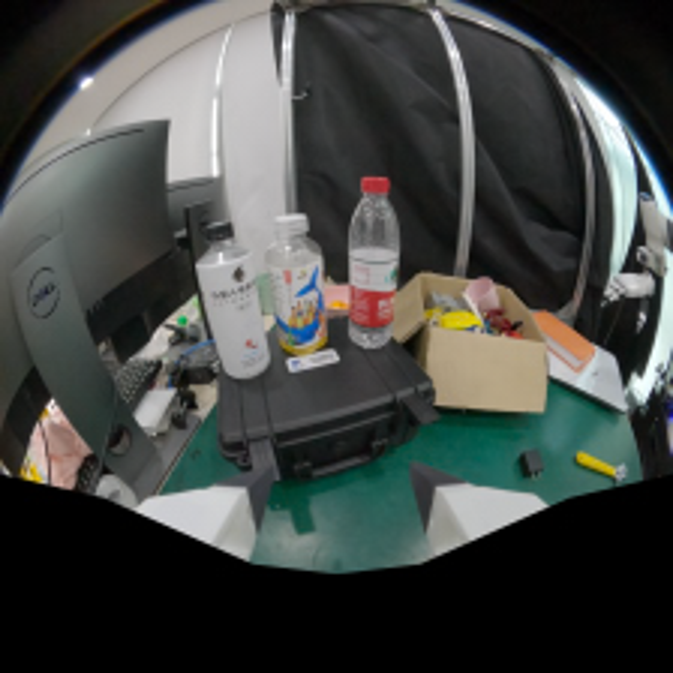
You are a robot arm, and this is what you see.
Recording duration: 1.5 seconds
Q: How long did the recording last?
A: The recording lasted 1.5 seconds.
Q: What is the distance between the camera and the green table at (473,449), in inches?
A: It's 13.5 inches away.
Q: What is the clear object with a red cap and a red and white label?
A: A plastic bottle
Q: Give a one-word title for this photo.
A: Workbench
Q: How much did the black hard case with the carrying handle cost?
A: Can't tell from the photo
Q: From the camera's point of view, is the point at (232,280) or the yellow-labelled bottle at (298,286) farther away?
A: It would be the yellow-labelled bottle at (298,286).
